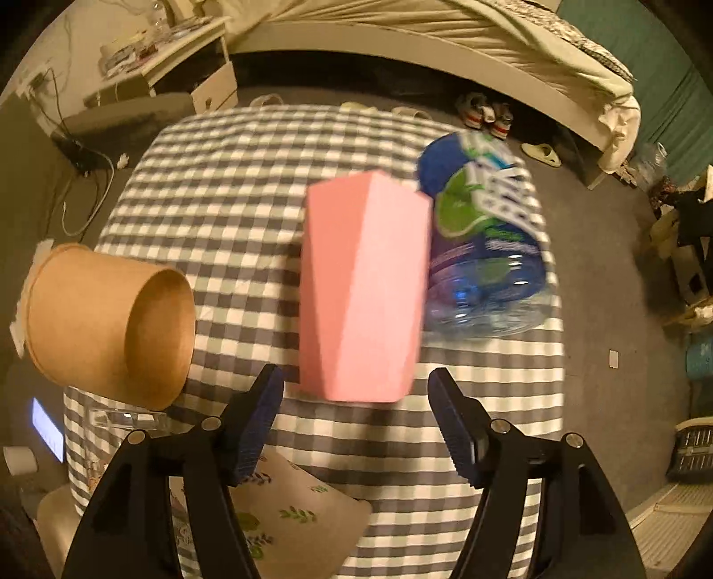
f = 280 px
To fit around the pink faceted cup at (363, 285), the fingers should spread 5.5 centimetres.
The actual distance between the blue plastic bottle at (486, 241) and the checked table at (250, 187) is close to 16.3 centimetres.
